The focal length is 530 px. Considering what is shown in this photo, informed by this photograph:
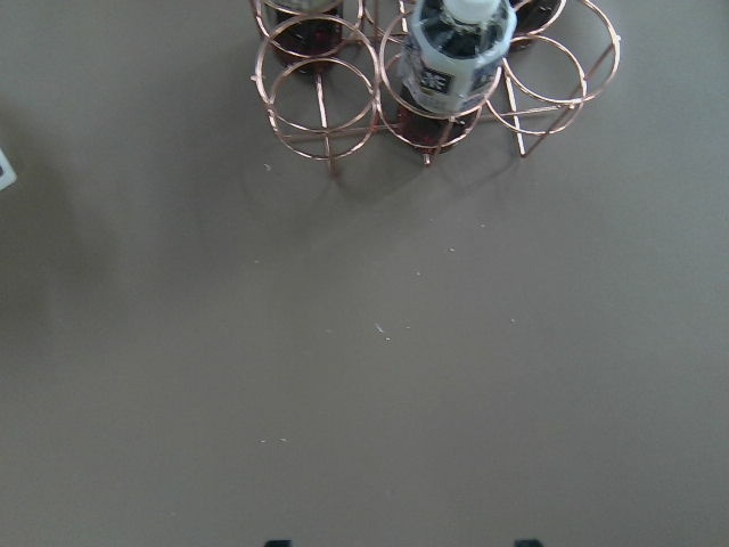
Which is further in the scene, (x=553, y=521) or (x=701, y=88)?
(x=701, y=88)

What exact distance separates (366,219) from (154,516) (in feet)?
1.03

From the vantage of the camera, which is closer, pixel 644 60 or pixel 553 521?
pixel 553 521

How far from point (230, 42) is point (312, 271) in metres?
0.23

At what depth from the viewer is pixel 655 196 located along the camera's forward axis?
49.1 centimetres

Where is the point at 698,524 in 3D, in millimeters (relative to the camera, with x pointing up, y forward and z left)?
(-216, 458, -290)

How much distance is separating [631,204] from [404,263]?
218mm

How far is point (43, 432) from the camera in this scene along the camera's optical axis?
0.45m

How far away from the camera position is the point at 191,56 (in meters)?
0.49

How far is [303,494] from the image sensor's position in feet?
1.48

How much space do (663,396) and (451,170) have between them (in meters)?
0.28

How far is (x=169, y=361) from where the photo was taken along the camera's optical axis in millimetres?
461

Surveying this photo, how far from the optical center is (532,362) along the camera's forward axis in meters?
0.47

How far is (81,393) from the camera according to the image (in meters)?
0.46

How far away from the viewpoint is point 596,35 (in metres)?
0.51

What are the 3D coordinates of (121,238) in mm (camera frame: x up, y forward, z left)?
(34, 472, 217)

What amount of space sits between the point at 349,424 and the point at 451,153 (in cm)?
26.1

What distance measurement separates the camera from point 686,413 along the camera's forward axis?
1.539 ft

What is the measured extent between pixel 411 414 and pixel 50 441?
12.20 inches

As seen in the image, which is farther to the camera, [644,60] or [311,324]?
[644,60]

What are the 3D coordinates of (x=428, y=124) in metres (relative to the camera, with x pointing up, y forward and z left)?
(0.119, 0.414, -0.050)
